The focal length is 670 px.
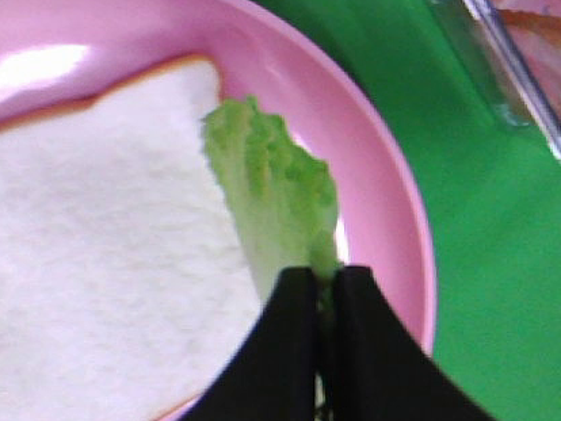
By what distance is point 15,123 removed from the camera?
0.191m

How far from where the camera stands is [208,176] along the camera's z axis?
0.652 ft

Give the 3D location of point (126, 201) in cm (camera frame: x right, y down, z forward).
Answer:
(-4.4, -0.3, 19.4)

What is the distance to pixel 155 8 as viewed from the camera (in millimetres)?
191

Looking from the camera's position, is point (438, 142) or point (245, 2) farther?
point (438, 142)

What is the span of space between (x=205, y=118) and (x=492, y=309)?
0.136 meters

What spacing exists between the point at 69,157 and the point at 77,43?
3.4cm

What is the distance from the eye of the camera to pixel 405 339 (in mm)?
93

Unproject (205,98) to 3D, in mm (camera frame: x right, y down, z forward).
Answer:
(-23, -34, 199)

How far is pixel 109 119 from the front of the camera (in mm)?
192

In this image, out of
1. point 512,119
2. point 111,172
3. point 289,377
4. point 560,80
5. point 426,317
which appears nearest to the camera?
point 289,377

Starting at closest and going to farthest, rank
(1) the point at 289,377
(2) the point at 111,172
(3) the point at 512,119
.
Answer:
(1) the point at 289,377
(2) the point at 111,172
(3) the point at 512,119

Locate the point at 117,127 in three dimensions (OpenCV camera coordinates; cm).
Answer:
(-4.6, -2.4, 19.3)

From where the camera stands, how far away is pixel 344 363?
9.4 centimetres

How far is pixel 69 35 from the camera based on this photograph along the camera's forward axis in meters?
0.195

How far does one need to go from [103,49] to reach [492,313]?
0.170 m

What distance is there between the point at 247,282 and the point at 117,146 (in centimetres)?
5.6

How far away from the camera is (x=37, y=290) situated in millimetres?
196

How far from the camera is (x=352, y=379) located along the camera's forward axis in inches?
3.34

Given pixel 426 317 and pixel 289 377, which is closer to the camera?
pixel 289 377

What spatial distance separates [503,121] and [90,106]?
0.477 ft

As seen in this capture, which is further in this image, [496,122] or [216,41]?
[496,122]

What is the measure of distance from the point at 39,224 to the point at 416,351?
0.133 m
